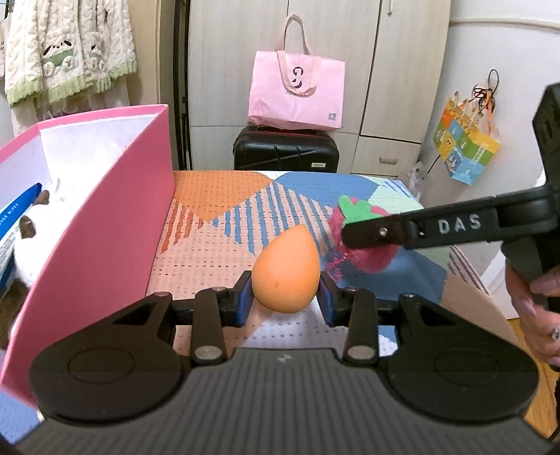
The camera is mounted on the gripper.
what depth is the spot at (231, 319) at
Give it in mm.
Around 99 mm.
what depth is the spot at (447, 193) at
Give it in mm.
Around 924 mm.
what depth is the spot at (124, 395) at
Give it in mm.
Around 39 mm.
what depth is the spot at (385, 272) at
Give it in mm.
Around 232 mm.
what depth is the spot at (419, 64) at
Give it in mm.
Around 856 mm.
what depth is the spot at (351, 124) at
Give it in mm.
Around 1014 mm.
